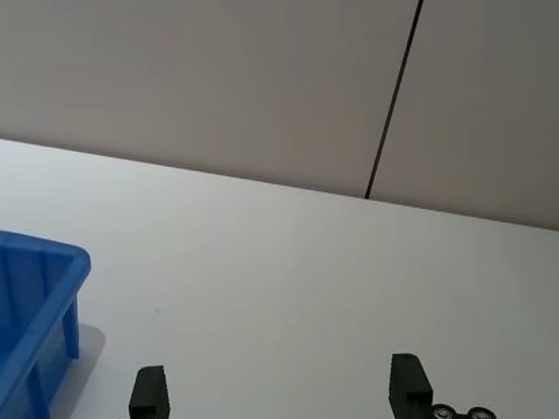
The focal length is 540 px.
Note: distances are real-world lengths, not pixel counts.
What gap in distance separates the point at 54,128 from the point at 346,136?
29.7 cm

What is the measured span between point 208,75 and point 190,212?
132mm

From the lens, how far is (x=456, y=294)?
1.443 ft

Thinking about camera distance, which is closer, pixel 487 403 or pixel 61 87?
pixel 487 403

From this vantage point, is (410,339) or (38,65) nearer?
(410,339)

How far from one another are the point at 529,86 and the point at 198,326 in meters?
0.365

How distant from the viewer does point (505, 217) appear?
572 millimetres

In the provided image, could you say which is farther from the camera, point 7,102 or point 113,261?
point 7,102

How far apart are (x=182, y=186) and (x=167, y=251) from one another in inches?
3.99

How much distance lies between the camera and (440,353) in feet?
1.251

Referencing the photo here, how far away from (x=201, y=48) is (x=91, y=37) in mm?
102

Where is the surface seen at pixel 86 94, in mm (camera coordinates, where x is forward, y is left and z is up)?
(524, 190, 113)

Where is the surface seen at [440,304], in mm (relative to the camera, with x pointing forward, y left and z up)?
(427, -128, -76)

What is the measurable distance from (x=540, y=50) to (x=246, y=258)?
31.3 centimetres

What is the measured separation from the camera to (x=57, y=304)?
26.7 centimetres

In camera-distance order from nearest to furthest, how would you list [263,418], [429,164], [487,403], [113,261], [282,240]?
1. [263,418]
2. [487,403]
3. [113,261]
4. [282,240]
5. [429,164]

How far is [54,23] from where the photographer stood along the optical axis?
19.22 inches

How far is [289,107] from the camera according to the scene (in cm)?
52.1

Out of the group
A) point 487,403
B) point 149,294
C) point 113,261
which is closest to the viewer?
point 487,403

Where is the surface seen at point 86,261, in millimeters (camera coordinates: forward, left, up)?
(299, 110, -29)

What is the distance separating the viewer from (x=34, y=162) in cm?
51.3

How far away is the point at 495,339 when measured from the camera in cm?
40.1

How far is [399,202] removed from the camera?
570 mm
